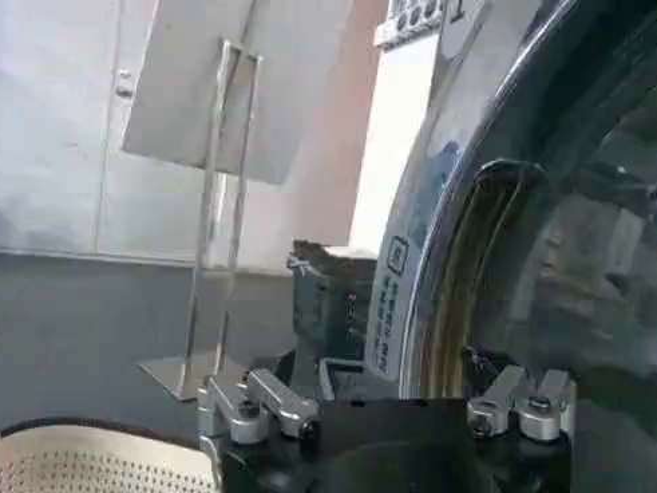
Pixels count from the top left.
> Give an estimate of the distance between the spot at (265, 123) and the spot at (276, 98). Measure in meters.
roughly 0.08 m
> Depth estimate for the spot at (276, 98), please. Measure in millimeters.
roughly 1393 mm
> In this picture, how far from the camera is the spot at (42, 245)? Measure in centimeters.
roughly 270 cm
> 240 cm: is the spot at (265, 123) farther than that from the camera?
no
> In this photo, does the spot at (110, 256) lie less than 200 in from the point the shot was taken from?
yes
